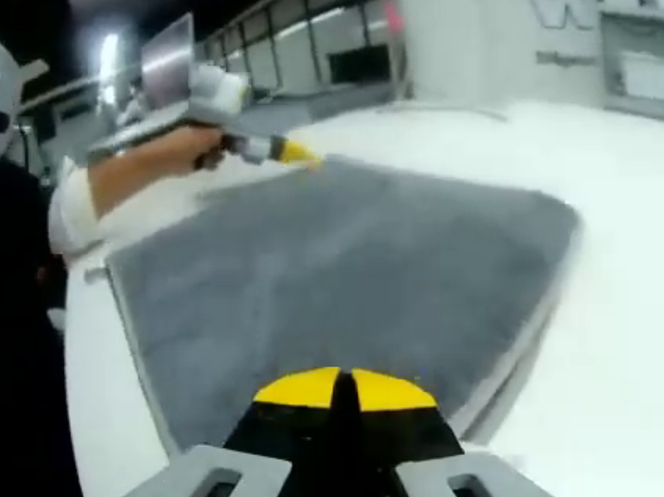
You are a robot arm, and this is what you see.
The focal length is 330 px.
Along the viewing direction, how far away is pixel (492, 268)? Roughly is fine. Roughly 19 centimeters.
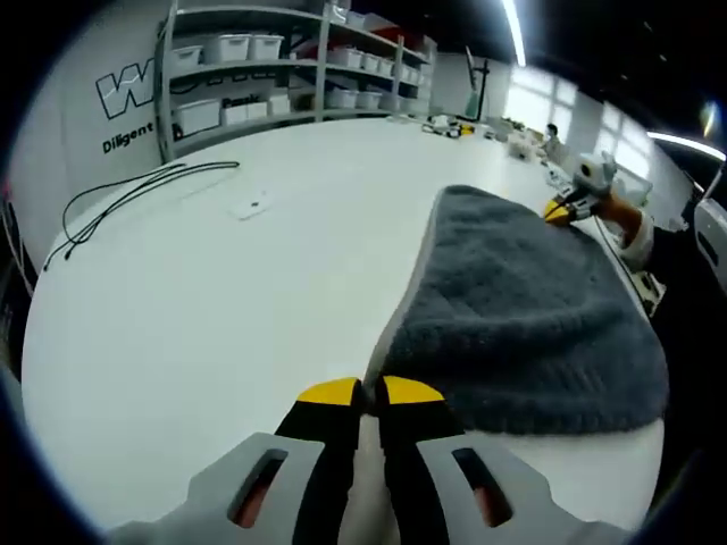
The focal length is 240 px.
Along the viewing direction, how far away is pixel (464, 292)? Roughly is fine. Roughly 16 centimeters.
